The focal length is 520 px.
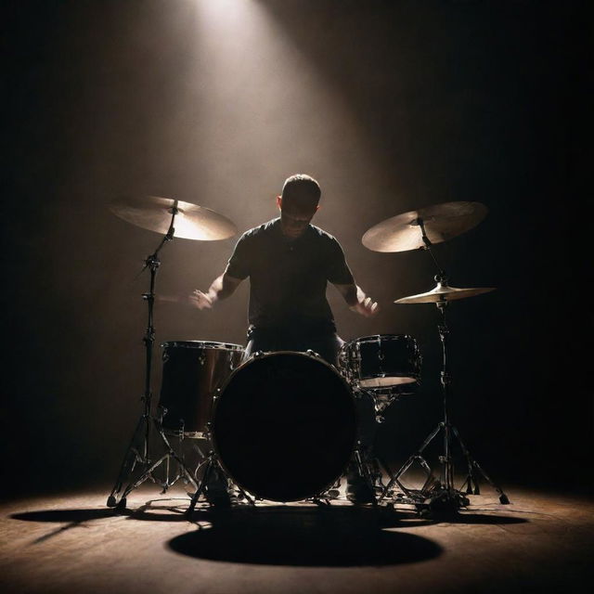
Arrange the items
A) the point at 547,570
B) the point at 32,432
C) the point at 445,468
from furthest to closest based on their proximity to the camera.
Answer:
the point at 32,432, the point at 445,468, the point at 547,570

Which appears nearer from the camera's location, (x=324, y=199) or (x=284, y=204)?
(x=284, y=204)

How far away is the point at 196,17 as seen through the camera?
5.06 metres

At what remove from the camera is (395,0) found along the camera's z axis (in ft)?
16.4

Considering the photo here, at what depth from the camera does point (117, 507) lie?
2.93 meters

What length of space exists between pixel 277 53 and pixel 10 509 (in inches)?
174

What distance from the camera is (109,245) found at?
4.69 metres

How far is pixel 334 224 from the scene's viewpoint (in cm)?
484

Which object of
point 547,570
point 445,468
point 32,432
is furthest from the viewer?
point 32,432

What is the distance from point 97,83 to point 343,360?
3.64m

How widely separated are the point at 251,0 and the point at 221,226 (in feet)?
10.1

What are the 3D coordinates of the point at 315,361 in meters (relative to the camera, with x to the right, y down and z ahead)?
(0.09, 0.31, 2.47)

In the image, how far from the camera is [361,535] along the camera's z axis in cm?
221

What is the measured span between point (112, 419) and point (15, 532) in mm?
2244

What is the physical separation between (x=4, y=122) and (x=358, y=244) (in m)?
3.37

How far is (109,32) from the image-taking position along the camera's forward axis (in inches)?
193

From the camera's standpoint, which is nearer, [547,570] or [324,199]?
[547,570]

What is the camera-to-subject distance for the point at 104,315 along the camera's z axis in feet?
15.2

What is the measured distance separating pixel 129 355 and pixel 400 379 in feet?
8.72

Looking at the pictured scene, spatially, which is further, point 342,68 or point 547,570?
point 342,68

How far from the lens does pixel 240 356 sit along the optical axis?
3.25 meters

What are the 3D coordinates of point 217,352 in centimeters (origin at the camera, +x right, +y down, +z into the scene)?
(-48, 33, 312)

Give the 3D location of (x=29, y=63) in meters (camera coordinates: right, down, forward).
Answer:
(-2.44, -2.13, 4.73)
